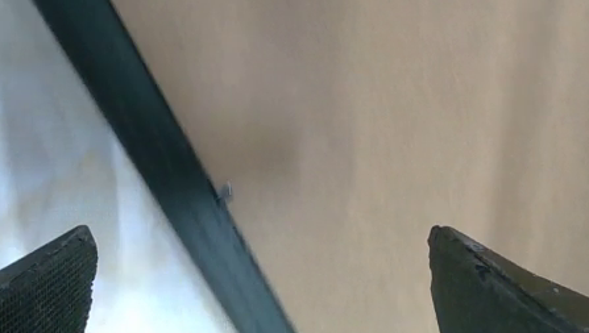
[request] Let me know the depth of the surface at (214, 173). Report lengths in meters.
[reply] ~0.178 meters
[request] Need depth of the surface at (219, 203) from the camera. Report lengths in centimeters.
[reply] ~18.2 centimeters
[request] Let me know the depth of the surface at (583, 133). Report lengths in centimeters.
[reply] ~25.4 centimeters
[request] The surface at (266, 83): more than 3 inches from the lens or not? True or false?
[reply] true
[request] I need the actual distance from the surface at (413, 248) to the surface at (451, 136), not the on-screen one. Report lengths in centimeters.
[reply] ~4.6 centimeters
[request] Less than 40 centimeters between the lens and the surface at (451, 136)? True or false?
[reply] true
